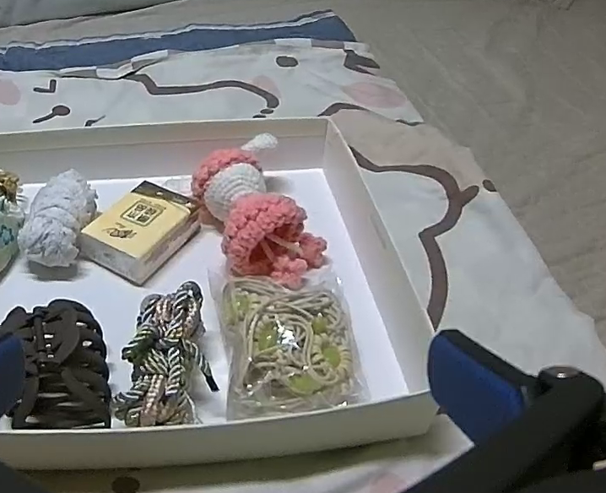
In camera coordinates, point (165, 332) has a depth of 32.9cm.
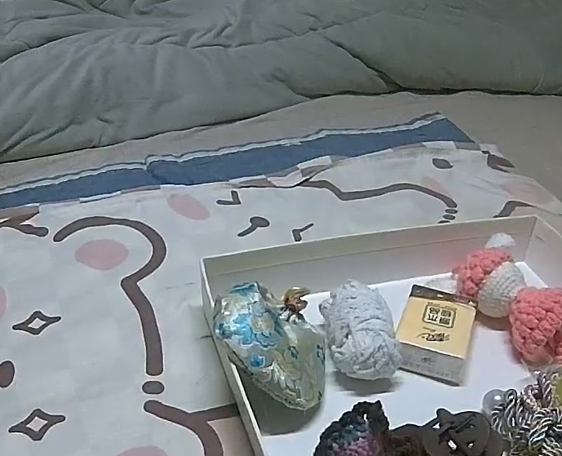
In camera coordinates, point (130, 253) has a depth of 50.8cm.
